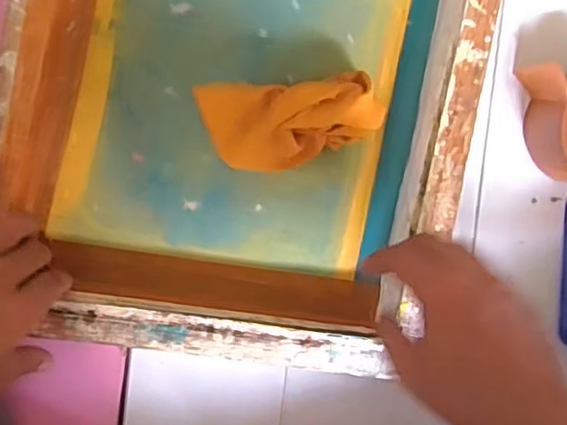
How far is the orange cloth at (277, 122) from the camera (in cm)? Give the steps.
Endpoints: (203, 125), (386, 110)
Physical size ~ 14.9 cm
Size in pixels = sqrt((386 - 203)**2 + (125 - 110)**2) = 184 px
Focal length ~ 580 px
Distance from the camera = focal length * physical size / size in pixels = 580 * 14.9 / 184 = 47.0 cm
